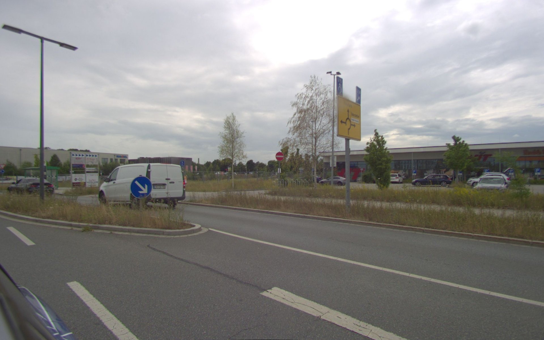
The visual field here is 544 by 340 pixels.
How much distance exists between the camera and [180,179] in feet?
37.7

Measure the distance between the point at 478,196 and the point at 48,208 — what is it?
1692cm

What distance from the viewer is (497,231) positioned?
265 inches

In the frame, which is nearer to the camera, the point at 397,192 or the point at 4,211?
the point at 4,211

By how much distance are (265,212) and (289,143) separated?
937 cm

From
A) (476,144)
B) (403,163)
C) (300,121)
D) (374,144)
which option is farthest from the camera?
(403,163)

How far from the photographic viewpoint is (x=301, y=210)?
10734 millimetres

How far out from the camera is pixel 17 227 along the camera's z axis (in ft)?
25.3

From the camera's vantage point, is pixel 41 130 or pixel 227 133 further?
pixel 227 133

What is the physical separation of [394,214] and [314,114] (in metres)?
11.0

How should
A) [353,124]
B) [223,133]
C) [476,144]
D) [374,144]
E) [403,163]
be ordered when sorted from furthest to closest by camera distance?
[403,163] > [476,144] > [223,133] > [374,144] > [353,124]

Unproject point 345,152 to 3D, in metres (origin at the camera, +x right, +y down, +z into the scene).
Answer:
(16.47, -3.38, 59.72)

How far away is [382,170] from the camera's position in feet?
69.0

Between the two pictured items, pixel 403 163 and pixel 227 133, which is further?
pixel 403 163

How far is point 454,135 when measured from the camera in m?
32.8

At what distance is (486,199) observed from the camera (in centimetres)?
1124

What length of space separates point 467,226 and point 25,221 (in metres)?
12.6

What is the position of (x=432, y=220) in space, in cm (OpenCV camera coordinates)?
(448, 137, 770)

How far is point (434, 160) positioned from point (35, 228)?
60809 mm

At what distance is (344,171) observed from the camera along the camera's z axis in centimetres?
6451

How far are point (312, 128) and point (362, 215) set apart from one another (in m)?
10.7

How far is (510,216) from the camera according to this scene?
26.3 feet

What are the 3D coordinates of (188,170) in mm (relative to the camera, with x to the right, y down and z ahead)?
(-3324, 53, 11865)
